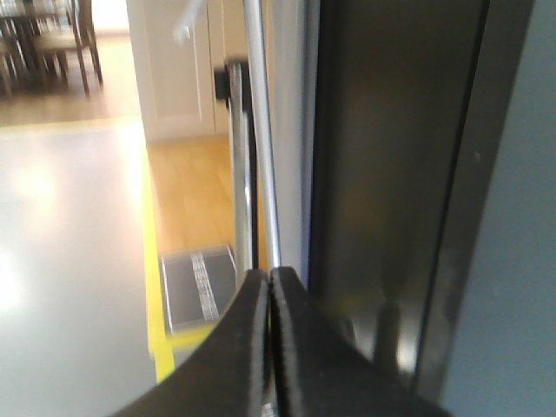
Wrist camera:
Any idea how far the surface at (471, 324) is from the surface at (143, 360) (centimetres)? Answer: 92 cm
Any idea how far the surface at (156, 321) is from the surface at (75, 393) (centimetres)? Answer: 31 cm
Any idea how far the surface at (194, 152) is from the surface at (154, 360) (centimetres)? Answer: 163 cm
Order the surface at (143, 360) and the surface at (471, 324) by distance to the camera: which is closest? Answer: the surface at (471, 324)
nearer the camera? the surface at (154, 360) or the surface at (194, 152) Answer: the surface at (154, 360)
Tell me the distance between the camera and the surface at (75, 393). (Unit: centimetres) Answer: 115 cm
i need the depth for the surface at (156, 321)
(Unit: centimetres) Answer: 138 cm
